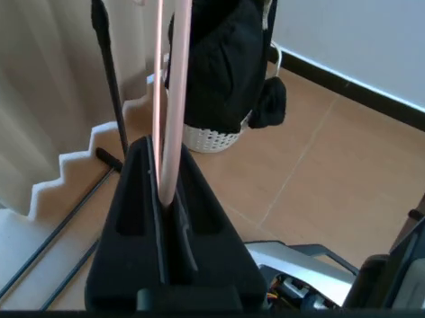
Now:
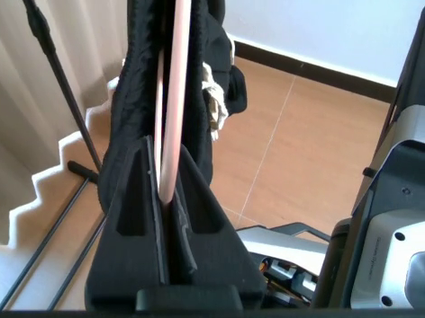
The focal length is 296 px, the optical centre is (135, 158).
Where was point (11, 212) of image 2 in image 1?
[34, 186]
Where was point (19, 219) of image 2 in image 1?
[40, 194]
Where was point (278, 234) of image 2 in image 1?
[297, 252]
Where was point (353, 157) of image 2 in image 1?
[388, 188]
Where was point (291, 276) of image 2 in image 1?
[302, 295]
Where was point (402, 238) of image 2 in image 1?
out of view
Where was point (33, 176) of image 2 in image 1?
[60, 156]
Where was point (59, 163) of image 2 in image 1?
[88, 149]
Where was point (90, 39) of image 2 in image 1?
[137, 32]
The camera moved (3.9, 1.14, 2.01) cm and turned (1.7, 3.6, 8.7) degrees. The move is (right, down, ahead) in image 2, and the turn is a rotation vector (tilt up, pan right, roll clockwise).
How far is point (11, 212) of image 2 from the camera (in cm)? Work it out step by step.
Same point in image 1: (34, 186)
Lens distortion: small
Corrected for the turn = (34, 186) rotated by (-1.7, -3.6, -8.7) degrees = (19, 212)
Disparity in x = 19 - 11 = 8 px, too small to triangulate
Depth: about 126.4 cm
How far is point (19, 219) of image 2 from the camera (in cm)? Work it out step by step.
Same point in image 1: (40, 194)
Lens distortion: small
Corrected for the turn = (40, 194) rotated by (-1.7, -3.6, -8.7) degrees = (26, 220)
Disparity in x = 26 - 19 = 7 px, too small to triangulate
Depth: about 124.5 cm
